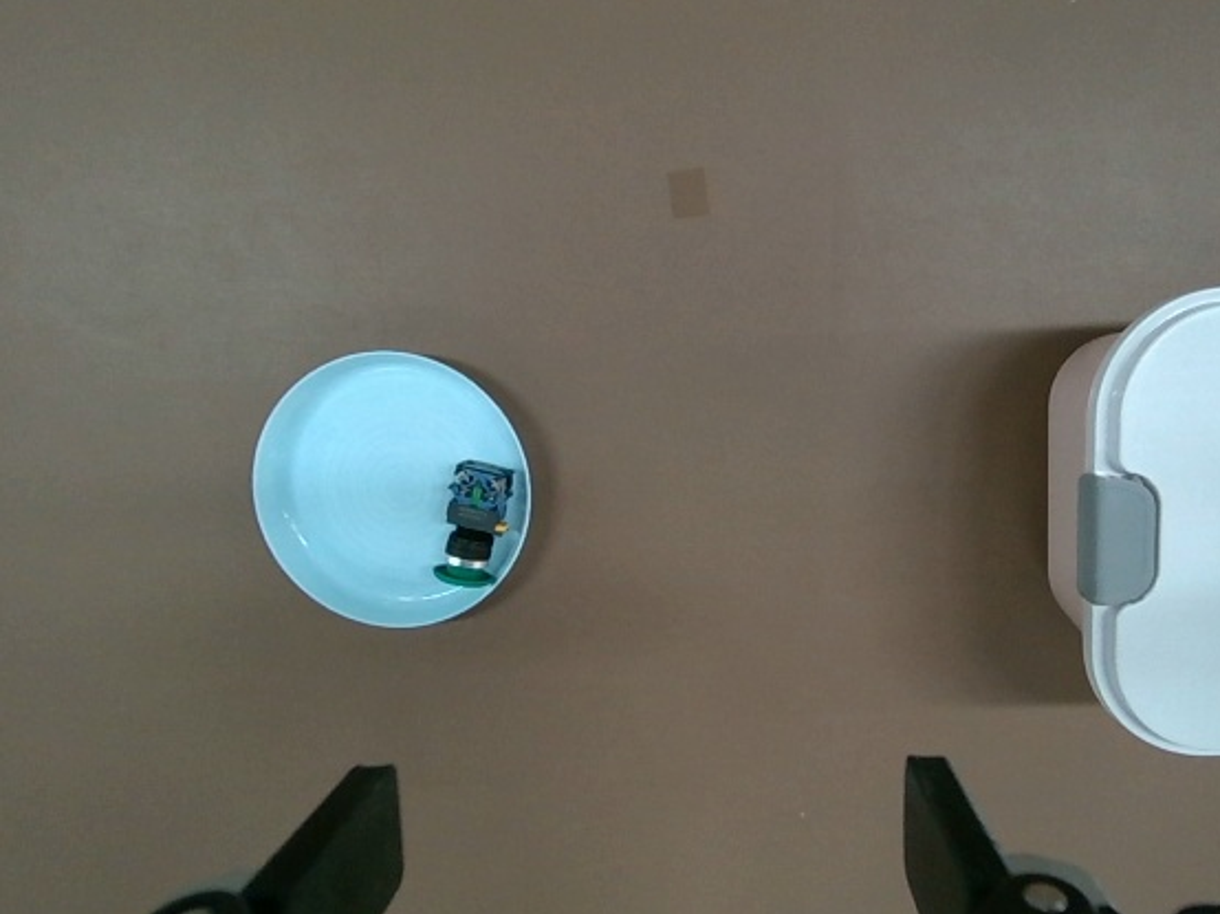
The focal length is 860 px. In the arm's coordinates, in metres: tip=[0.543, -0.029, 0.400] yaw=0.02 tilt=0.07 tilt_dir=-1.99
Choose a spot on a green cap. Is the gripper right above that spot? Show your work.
Green cap: pixel (470, 520)
Spot straight below the gripper: (715, 451)
Gap right in the picture ~ -0.157 m
Gap up in the picture ~ -0.038 m
Picture right, in the arm's axes = (cos(yaw), sin(yaw)) = (cos(0.02), sin(0.02)) = (1.000, 0.020)
Picture up, in the arm's axes = (-sin(yaw), cos(yaw)) = (-0.020, 1.000)
Move = gap right * picture right + gap up * picture up = -0.157 * (1.000, 0.020) + (-0.038) * (-0.020, 1.000) = (-0.156, -0.041) m
Target = tip + move = (0.543, -0.029) + (-0.156, -0.041) = (0.387, -0.070) m
Distance to move = sqrt((-0.156)**2 + (-0.041)**2) = 0.161 m
Lined up (within 0.02 m)? 0.161 >= 0.02, so no
